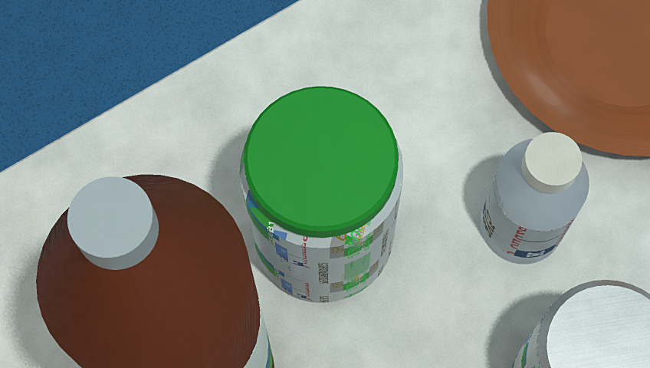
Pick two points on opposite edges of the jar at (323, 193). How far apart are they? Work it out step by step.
True size ≈ 8.1 cm
Edge pixels: (243, 193), (400, 193)
Size in the image = 400 - 243 = 157 px
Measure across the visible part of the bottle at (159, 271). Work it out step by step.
True size ≈ 8.7 cm
Edge pixels: (37, 271), (251, 271)
Size in the image = 251 - 37 = 214 px
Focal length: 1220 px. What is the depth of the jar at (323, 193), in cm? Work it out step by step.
Depth = focal length · true size / size in the image = 1220 · 8.1 / 157 = 62.9 cm
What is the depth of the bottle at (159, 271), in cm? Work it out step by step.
Depth = focal length · true size / size in the image = 1220 · 8.7 / 214 = 49.6 cm
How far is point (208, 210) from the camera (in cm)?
49.7
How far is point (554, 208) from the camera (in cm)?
66.0
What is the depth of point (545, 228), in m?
0.674
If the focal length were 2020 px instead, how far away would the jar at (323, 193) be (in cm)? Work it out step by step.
Depth = focal length · true size / size in the image = 2020 · 8.1 / 157 = 104.2 cm
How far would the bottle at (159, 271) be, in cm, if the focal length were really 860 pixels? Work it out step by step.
Depth = focal length · true size / size in the image = 860 · 8.7 / 214 = 35.0 cm
